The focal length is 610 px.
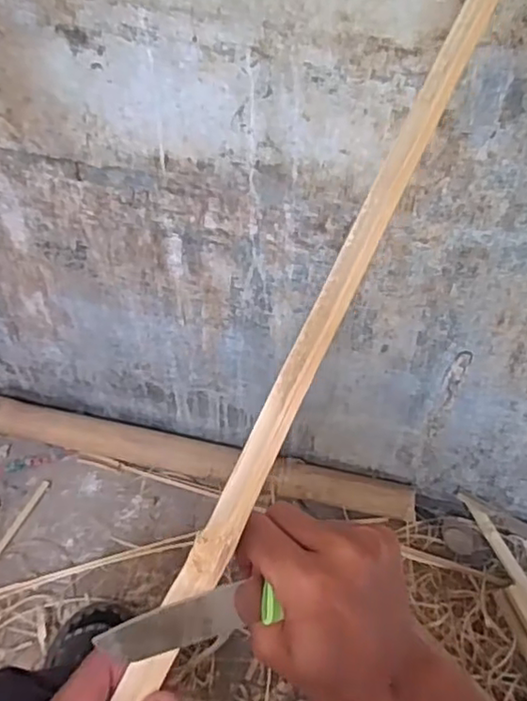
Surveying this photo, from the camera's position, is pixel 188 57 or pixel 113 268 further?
pixel 113 268

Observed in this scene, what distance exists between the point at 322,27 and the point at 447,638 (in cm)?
88.4

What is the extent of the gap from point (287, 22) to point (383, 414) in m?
0.631

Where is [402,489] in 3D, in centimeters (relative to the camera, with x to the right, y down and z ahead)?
(25.8, 25.4, 112.1)

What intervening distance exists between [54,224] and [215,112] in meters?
0.334

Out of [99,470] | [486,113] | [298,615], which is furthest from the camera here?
[99,470]

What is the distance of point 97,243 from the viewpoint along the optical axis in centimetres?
89.7

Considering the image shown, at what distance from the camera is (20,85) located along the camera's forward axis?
741 millimetres

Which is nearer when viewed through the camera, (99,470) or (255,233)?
(255,233)

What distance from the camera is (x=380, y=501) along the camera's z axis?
1.085m

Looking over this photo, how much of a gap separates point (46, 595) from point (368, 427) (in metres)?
0.582

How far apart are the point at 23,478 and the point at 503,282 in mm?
918

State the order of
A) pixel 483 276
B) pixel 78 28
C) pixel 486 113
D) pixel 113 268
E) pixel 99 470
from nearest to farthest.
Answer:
pixel 486 113, pixel 78 28, pixel 483 276, pixel 113 268, pixel 99 470

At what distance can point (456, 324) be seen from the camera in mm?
805

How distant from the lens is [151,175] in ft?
2.550

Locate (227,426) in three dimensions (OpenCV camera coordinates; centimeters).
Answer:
(-6.3, 13.9, 116.0)

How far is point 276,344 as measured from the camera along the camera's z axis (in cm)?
94.9

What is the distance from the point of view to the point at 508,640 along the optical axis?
3.143 feet

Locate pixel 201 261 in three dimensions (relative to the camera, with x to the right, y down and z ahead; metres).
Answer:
(-0.085, -0.127, 0.862)

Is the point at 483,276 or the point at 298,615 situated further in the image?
the point at 483,276

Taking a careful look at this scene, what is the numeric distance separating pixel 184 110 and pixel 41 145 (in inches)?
8.57

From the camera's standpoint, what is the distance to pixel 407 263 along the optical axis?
0.757m

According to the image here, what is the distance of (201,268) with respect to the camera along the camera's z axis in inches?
34.39
